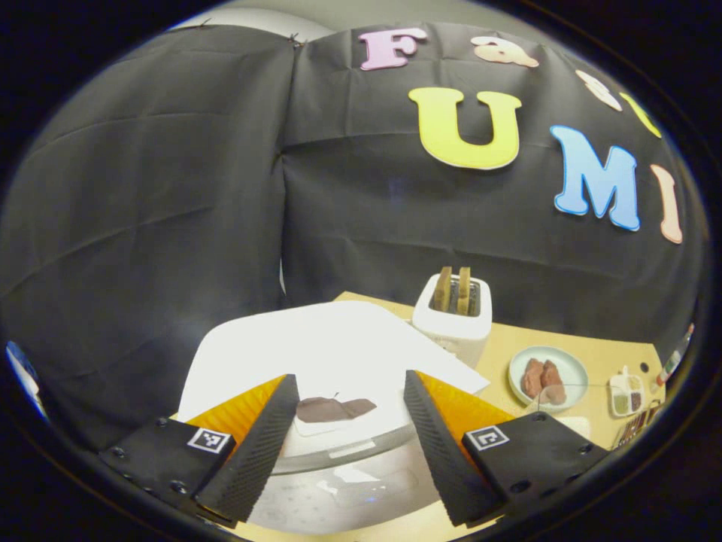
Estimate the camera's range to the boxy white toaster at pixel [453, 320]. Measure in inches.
14.0 in
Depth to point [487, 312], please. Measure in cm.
37.4 cm
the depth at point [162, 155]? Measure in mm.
456 mm
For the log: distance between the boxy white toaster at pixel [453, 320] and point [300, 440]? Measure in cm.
31.6 cm
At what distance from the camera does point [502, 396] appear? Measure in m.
0.353 m
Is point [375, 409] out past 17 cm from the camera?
no
